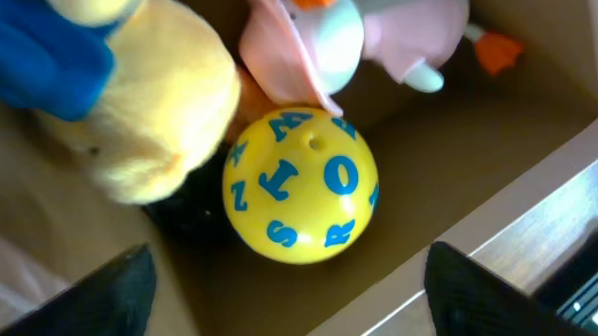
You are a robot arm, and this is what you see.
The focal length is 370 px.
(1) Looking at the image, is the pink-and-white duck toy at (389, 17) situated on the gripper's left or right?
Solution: right
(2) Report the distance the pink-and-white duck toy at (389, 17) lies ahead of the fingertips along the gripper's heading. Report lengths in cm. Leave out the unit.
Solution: 8.9
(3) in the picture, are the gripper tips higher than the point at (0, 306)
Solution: yes
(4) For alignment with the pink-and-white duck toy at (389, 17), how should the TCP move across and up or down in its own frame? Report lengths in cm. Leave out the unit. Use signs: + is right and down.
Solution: [4.1, -4.7]
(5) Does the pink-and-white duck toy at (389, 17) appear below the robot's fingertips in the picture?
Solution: no
